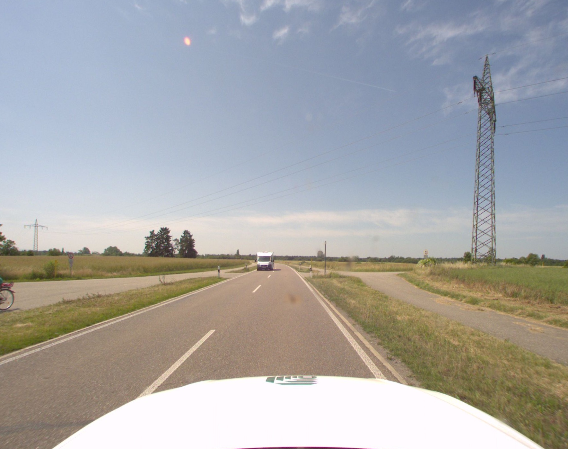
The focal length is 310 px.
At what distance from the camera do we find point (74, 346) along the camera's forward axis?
5.49 metres

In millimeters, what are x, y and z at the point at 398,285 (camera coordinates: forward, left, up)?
(18820, -7114, -3738)

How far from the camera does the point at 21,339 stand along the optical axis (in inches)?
229

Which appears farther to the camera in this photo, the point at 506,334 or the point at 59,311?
the point at 59,311

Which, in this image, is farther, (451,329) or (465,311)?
(465,311)

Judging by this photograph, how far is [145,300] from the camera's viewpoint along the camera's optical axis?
11314 millimetres

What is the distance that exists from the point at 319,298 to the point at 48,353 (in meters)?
8.53

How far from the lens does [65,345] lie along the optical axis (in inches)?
220

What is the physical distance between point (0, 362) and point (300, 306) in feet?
23.1

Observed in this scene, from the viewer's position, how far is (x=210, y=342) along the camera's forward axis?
5.62 meters

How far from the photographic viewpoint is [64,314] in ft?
29.3

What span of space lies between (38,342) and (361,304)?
852cm

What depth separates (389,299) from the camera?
470 inches

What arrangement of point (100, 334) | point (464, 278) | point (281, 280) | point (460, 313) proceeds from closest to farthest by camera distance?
point (100, 334), point (460, 313), point (464, 278), point (281, 280)

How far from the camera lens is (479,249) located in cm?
4156

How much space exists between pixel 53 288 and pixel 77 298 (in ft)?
25.9

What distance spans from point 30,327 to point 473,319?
437 inches

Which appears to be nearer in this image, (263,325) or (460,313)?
(263,325)

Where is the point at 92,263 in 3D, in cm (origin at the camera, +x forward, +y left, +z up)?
(4390, 2689, -559)

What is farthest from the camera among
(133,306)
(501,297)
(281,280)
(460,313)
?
(281,280)

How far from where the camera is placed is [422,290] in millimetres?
15821

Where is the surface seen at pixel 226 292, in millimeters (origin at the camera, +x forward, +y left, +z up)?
(14387, 2670, -3187)

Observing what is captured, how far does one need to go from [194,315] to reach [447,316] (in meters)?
7.04
